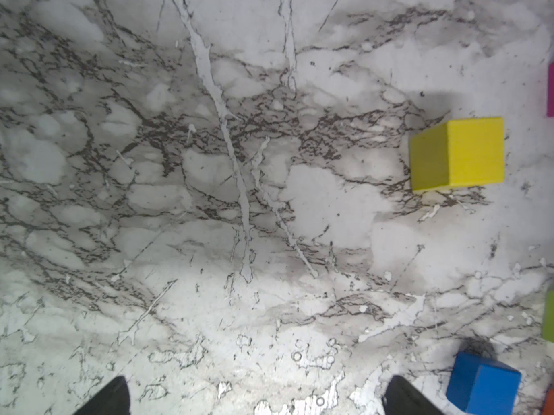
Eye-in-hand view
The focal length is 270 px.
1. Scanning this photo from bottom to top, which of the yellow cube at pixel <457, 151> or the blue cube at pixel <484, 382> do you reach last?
the yellow cube
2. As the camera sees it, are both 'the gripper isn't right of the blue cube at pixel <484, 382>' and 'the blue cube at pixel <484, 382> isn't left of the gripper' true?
yes
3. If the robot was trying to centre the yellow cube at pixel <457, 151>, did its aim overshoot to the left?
yes
